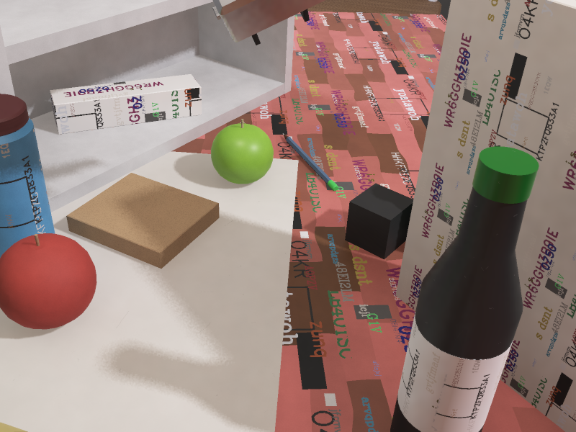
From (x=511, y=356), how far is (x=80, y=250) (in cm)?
35.2

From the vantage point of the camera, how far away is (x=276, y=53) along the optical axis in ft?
3.034

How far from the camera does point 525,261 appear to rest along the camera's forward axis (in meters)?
0.454

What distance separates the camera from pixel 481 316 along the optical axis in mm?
357

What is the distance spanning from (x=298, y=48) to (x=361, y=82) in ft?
0.551

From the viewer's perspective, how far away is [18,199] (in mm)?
558

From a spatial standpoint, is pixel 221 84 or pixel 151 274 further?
pixel 221 84

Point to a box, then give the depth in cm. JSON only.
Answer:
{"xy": [125, 103], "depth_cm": 79.1}

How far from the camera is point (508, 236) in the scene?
1.121 feet

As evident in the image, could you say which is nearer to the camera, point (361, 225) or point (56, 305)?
point (56, 305)

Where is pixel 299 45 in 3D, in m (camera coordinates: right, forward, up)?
(0.021, 1.124, 0.300)

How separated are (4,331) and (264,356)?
8.51 inches

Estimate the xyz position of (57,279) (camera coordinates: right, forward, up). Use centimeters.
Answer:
(-17.8, 49.5, -4.9)

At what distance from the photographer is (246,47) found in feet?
3.128

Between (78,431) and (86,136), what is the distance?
16.57 inches

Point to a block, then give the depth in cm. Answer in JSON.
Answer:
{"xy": [379, 220], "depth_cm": 61.6}

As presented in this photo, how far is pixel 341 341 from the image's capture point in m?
0.539

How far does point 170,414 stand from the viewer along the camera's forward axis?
1.541 ft

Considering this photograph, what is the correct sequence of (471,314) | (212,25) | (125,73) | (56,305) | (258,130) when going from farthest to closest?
(212,25), (125,73), (258,130), (56,305), (471,314)
